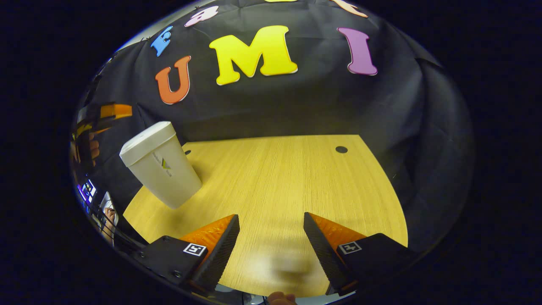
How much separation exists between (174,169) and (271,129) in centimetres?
47.0

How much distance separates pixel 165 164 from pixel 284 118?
1.698ft

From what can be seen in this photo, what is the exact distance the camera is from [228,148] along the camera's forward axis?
666 millimetres

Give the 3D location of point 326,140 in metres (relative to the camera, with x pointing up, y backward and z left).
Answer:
(0.081, -0.584, -0.252)

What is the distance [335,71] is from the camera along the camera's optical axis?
0.386m

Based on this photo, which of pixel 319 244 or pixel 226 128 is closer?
pixel 319 244

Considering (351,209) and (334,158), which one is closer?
(351,209)

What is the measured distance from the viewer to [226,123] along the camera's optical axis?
0.647 metres

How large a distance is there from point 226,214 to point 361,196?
40.2 cm

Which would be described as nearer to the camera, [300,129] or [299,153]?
[299,153]

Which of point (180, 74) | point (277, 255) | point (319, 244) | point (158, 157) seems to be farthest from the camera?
point (180, 74)

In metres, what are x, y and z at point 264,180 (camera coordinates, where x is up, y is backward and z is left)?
(-0.090, -0.446, 0.025)

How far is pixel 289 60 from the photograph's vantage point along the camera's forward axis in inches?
15.46

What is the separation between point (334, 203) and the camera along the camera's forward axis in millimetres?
323

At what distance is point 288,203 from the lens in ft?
1.161

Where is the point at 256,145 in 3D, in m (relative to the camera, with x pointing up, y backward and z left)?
(0.059, -0.640, 0.072)

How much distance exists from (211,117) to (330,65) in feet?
2.030

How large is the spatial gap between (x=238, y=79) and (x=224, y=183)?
19.01 inches

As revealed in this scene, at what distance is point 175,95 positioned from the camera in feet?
1.803

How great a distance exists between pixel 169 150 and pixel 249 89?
414 mm

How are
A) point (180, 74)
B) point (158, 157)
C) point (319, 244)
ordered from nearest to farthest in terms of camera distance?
point (319, 244) → point (158, 157) → point (180, 74)

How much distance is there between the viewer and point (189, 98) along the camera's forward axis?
0.559 meters

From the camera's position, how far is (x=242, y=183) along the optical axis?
0.448 m
